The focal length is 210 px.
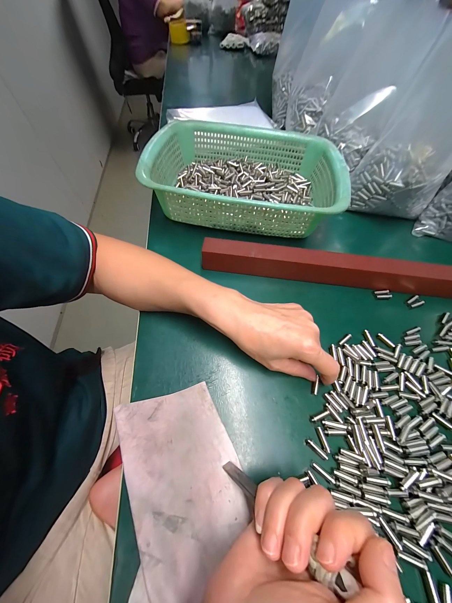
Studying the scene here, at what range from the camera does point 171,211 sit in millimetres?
312

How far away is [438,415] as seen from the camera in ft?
0.69

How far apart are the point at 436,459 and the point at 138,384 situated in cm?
29.3

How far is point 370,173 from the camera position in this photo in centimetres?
34.0

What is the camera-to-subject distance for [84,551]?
0.28 metres

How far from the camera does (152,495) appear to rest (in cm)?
17.2

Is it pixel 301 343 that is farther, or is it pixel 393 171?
pixel 393 171

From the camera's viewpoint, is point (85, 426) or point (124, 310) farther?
point (124, 310)

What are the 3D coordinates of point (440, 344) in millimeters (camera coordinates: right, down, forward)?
(260, 53, 253)

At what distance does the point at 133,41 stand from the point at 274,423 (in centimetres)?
203.7

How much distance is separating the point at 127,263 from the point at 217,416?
0.19 meters

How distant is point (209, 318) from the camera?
0.21 m

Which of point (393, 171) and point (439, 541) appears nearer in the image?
point (439, 541)

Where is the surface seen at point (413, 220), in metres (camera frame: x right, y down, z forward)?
(0.335, -0.144, 0.373)

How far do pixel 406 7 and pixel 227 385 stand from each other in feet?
1.69

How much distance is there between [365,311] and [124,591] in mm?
343

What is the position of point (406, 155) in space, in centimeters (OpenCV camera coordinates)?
(27.8, -22.4, 32.2)

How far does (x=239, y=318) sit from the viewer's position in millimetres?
202

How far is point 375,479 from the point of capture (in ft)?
0.60

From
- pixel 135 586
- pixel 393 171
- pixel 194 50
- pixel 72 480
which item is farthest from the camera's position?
pixel 194 50

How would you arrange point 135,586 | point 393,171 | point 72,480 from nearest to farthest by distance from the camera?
point 135,586
point 72,480
point 393,171

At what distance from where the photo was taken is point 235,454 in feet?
0.62

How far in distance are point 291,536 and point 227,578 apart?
44 millimetres
